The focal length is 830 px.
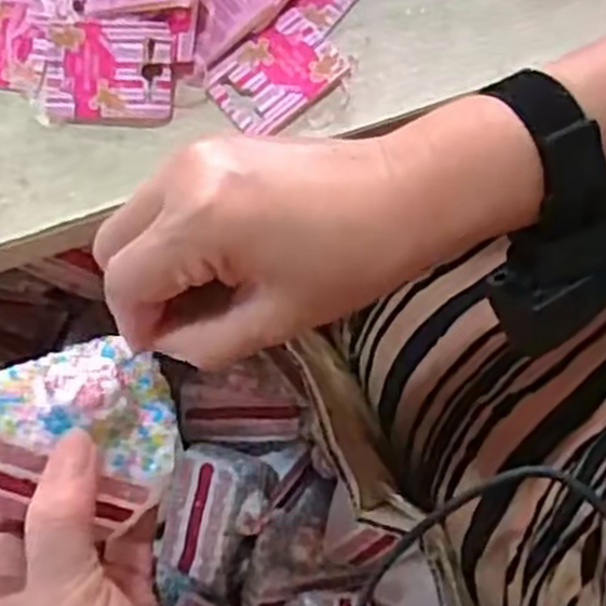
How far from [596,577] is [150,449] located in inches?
9.48

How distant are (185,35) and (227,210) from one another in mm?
181

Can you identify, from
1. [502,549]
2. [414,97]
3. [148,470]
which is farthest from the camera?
[502,549]

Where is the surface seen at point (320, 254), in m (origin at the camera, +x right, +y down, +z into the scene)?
(0.006, -0.016, 0.268)

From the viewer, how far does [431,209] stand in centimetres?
27.3

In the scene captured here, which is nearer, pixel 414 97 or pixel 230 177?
pixel 230 177

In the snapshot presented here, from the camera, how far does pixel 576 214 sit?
0.285m

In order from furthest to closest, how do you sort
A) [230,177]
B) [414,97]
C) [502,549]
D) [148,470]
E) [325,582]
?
[325,582], [502,549], [414,97], [148,470], [230,177]

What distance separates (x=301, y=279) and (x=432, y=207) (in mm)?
49

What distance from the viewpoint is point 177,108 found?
1.340 feet

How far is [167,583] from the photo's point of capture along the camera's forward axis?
642 mm

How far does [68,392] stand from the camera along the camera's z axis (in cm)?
31.0

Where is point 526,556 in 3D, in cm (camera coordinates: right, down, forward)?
(11.9, 13.3, 44.0)

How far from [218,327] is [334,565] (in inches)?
14.82

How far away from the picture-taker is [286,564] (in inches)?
24.19

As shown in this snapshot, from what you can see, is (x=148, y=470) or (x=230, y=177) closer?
(x=230, y=177)

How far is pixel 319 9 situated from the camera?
40.7cm

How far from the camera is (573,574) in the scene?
0.421 meters

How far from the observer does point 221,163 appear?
267 millimetres

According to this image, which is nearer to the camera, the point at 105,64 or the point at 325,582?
the point at 105,64

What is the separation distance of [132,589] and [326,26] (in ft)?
0.866

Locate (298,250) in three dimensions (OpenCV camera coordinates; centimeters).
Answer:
(0.0, -1.7, 26.5)

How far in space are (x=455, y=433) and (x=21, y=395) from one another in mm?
263
